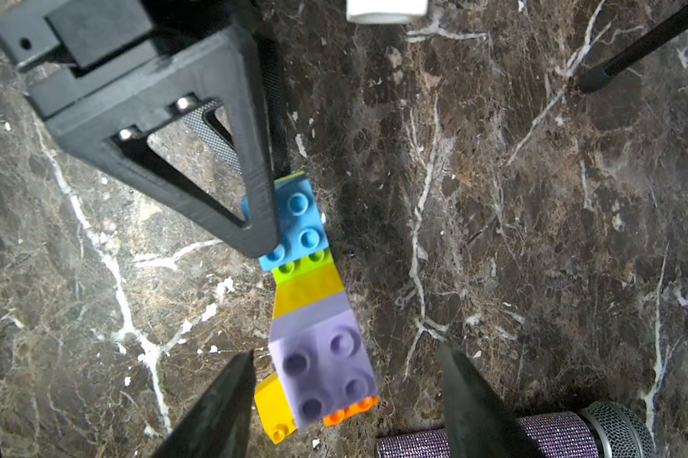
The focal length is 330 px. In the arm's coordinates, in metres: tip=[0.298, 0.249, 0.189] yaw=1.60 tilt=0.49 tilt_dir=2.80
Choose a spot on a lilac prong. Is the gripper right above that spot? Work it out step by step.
Lilac prong: pixel (325, 356)
Spot straight below the gripper: (331, 328)
Gap right in the picture ~ -0.002 m
Gap up in the picture ~ -0.010 m
Picture right, in the arm's axes = (cos(yaw), sin(yaw)) = (cos(1.60), sin(1.60)) = (-0.029, 1.000)
Picture up, in the arm's axes = (-sin(yaw), cos(yaw)) = (-1.000, -0.029)
Move = gap right * picture right + gap up * picture up = -0.002 * (-0.029, 1.000) + (-0.010) * (-1.000, -0.029) = (0.010, -0.002) m
Goal = tip + move = (0.298, 0.249) + (0.010, -0.002) = (0.308, 0.247) m
Length of the move = sqrt(0.010**2 + (-0.002)**2) = 0.010 m
Lined up (within 0.02 m)? 0.010 < 0.02, so yes
